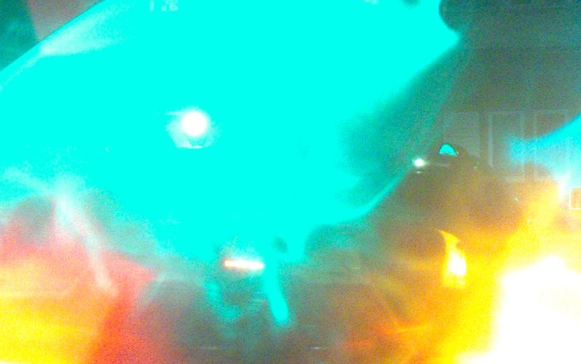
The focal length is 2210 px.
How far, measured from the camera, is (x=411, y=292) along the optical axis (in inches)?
190

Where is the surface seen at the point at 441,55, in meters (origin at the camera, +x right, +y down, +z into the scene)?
(3.36, -2.78, 49.12)

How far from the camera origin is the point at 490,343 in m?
4.91

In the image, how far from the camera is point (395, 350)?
192 inches

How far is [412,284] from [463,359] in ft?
0.66

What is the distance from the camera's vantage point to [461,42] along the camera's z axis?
4899 cm

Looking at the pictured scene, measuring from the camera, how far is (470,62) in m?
49.0

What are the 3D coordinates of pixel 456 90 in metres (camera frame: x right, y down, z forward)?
(3.68, -2.01, 49.06)

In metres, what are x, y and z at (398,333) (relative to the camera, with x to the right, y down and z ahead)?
(0.24, 0.34, 4.90)

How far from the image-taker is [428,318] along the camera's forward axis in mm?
4794

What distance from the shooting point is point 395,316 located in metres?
4.87

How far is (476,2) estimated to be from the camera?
49.0 metres

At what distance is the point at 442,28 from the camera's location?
49060mm
